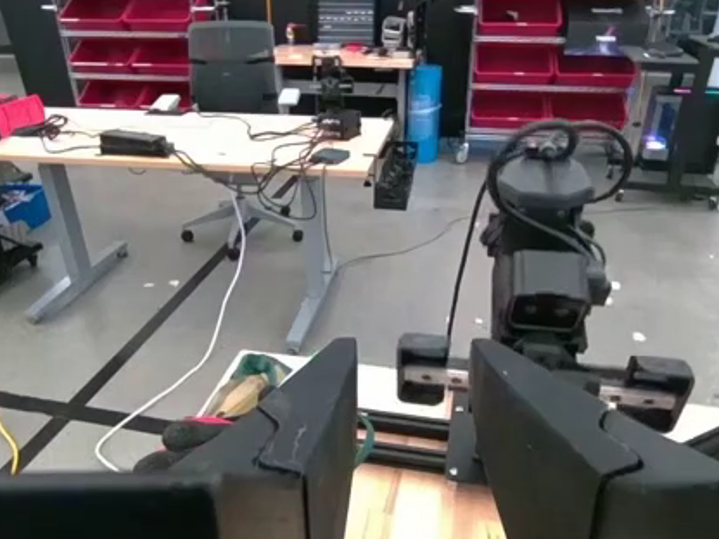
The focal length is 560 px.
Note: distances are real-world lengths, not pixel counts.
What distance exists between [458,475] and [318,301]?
187.6 cm

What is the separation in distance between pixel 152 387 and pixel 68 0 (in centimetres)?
394.1

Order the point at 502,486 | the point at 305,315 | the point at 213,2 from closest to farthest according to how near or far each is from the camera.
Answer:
1. the point at 502,486
2. the point at 305,315
3. the point at 213,2

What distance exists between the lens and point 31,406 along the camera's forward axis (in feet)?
6.583

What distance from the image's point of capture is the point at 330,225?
3.361m

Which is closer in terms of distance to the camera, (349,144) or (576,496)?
(576,496)

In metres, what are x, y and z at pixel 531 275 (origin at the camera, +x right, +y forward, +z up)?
(0.105, 0.340, -0.004)

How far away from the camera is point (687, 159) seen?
3.521 metres

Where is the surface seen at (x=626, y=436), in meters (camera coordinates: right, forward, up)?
(0.032, 0.067, -0.020)

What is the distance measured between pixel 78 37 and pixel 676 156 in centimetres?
469.0

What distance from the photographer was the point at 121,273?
9.491 feet

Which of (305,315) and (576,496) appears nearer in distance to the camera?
(576,496)

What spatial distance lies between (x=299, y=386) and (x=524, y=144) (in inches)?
15.08

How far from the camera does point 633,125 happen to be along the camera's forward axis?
411.4 centimetres

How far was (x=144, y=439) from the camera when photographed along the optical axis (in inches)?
73.56

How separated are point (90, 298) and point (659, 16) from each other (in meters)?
3.758

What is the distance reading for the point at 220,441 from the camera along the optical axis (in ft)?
0.219

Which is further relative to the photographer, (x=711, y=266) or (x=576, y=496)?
(x=711, y=266)

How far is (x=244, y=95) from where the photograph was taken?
3.035m

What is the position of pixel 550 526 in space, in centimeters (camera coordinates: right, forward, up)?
(2.5, 7.1, -3.3)

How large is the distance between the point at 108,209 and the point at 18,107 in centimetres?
136.0

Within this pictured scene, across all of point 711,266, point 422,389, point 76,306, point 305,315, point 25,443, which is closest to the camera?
point 422,389

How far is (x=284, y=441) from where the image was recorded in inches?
2.63
